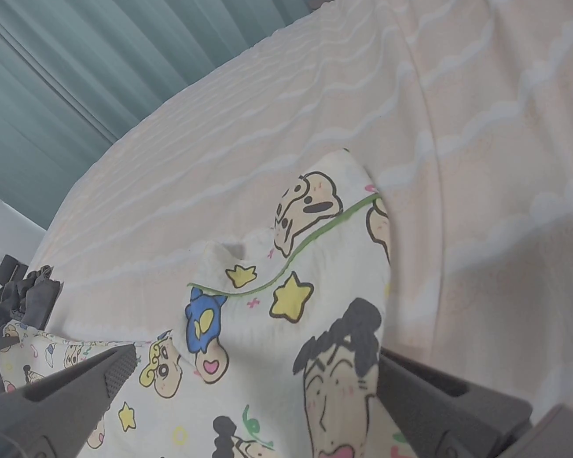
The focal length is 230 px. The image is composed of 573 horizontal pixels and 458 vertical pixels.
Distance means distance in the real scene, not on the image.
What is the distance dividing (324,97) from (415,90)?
11.6cm

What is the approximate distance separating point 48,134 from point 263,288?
1.972 metres

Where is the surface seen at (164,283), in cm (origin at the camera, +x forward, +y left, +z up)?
(18.7, 11.1, -5.1)

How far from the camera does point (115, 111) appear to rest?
1062 mm

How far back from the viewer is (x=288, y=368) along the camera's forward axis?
97 mm

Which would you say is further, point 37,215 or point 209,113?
point 37,215

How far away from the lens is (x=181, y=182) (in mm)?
292

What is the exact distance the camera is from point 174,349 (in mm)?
119

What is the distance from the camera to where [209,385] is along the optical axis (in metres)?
0.105

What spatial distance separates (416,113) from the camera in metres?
0.147

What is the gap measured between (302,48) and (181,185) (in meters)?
0.398

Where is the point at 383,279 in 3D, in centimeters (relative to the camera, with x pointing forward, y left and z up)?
(9.8, -4.3, -2.2)

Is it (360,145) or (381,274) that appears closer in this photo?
(381,274)

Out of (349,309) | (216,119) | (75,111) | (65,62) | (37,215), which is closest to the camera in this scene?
(349,309)

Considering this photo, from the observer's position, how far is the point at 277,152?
0.754 ft

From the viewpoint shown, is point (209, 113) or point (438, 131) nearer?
point (438, 131)

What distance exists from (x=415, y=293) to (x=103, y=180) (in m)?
0.838

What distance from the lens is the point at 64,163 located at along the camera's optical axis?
1.188 m

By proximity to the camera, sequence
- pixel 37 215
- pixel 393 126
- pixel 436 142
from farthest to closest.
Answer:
1. pixel 37 215
2. pixel 393 126
3. pixel 436 142

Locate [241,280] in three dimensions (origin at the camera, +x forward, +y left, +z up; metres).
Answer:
(0.148, 0.029, -0.035)

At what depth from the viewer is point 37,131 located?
93.0cm

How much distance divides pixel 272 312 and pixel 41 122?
77.57 inches

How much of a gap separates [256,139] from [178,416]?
280mm
